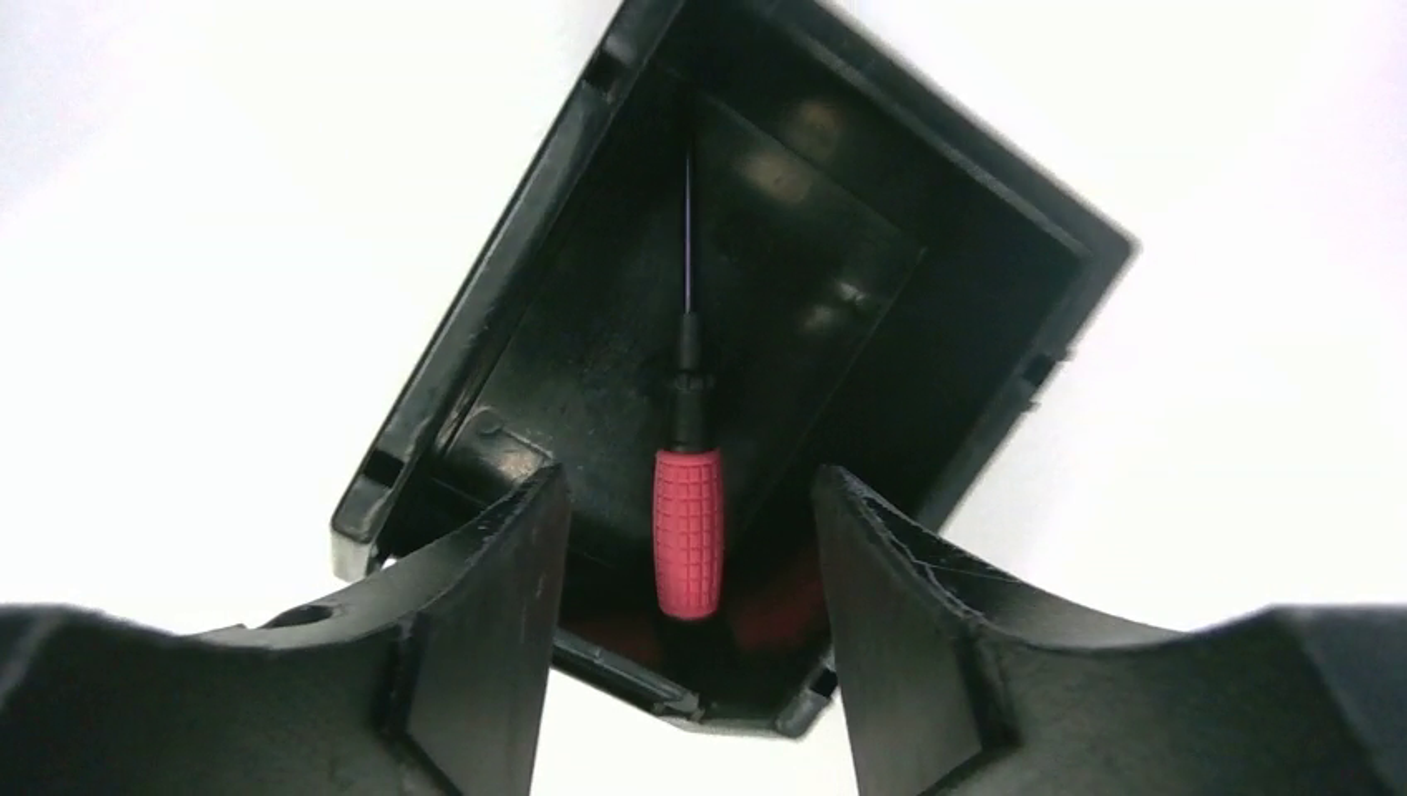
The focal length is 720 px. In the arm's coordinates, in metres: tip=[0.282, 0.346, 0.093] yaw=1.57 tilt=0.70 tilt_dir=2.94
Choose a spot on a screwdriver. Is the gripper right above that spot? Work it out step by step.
Screwdriver: at (686, 463)
Where the gripper would land: (651, 398)
Gap right in the picture ≈ 0.007 m
Gap up in the picture ≈ -0.015 m
Picture right, in the arm's axes = (cos(yaw), sin(yaw)) = (cos(1.57), sin(1.57)) = (0.001, 1.000)
Picture up, in the arm's axes = (-sin(yaw), cos(yaw)) = (-1.000, 0.001)
Move = gap right × picture right + gap up × picture up = 0.007 × (0.001, 1.000) + (-0.015) × (-1.000, 0.001) = (0.015, 0.007) m
Target = tip + move = (0.282, 0.346) + (0.015, 0.007) = (0.297, 0.353) m
Distance to move = √(0.015² + 0.007²) = 0.017 m
Lined up (within 0.02 m)? 0.017 < 0.02, so yes
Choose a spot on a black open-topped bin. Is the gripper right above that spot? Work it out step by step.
Black open-topped bin: at (906, 266)
Where the gripper would land: (651, 398)
Gap right in the picture ≈ 0.083 m
Gap up in the picture ≈ 0.042 m
Picture right, in the arm's axes = (cos(yaw), sin(yaw)) = (cos(1.57), sin(1.57)) = (0.001, 1.000)
Picture up, in the arm's axes = (-sin(yaw), cos(yaw)) = (-1.000, 0.001)
Move = gap right × picture right + gap up × picture up = 0.083 × (0.001, 1.000) + 0.042 × (-1.000, 0.001) = (-0.042, 0.083) m
Target = tip + move = (0.282, 0.346) + (-0.042, 0.083) = (0.240, 0.429) m
Distance to move = √((-0.042)² + 0.083²) = 0.093 m
Lined up (within 0.02 m)? 0.093 ≥ 0.02, so no
